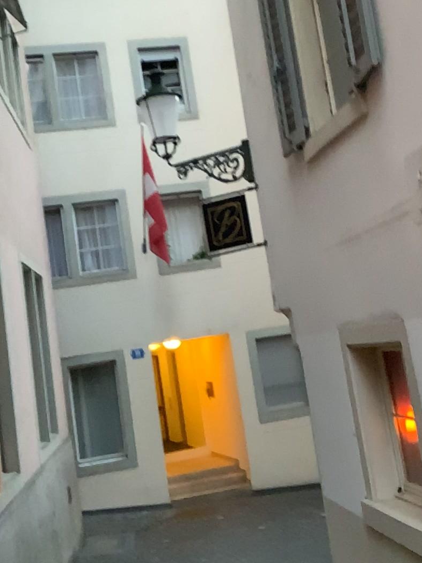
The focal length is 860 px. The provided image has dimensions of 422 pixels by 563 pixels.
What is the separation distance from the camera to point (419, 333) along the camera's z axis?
4.68m

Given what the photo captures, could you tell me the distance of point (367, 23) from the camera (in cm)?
466

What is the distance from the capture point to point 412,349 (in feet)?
15.9

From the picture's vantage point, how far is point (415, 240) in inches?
177
